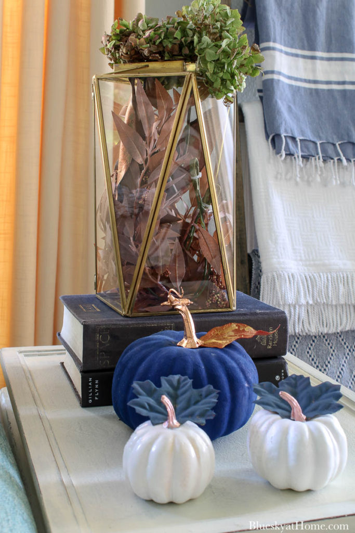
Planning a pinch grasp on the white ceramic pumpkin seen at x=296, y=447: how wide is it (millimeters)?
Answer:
Approximately 91 millimeters
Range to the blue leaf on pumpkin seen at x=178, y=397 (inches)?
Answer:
Approximately 28.0 inches
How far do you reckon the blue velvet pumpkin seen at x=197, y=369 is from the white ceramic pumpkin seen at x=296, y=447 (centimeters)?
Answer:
Approximately 13.6 centimeters
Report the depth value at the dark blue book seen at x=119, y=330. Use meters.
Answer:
Approximately 0.890 meters
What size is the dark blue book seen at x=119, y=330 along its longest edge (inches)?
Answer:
Approximately 10.4 inches
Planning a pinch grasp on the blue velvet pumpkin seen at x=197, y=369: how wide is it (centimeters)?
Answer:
Approximately 13.7 centimeters
